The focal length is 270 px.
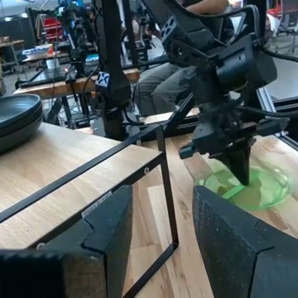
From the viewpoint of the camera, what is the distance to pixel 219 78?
1.350 ft

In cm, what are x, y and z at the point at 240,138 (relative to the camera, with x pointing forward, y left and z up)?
(42.3, -14.3, 1.7)

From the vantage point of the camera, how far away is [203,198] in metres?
0.092

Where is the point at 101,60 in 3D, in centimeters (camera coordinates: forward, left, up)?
(59.5, 10.7, 19.7)

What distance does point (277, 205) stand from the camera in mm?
421

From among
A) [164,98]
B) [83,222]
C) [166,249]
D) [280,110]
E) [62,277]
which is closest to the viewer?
[62,277]

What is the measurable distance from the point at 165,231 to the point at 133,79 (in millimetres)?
1346

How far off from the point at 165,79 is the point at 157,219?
5.500 ft

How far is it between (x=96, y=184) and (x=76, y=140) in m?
0.125

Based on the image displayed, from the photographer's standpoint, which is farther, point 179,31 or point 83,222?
point 179,31

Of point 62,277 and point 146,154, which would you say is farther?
point 146,154

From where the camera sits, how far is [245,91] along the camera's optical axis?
1.348 feet

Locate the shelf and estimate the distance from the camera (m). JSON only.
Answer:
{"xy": [32, 179], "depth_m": 0.296}

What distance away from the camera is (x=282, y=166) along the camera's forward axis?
0.513m

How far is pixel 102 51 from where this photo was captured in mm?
584

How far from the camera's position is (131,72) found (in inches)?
63.60

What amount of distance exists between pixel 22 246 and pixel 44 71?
1.952 meters

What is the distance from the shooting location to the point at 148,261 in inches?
14.13

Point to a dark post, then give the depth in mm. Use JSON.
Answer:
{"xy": [104, 80], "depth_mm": 610}
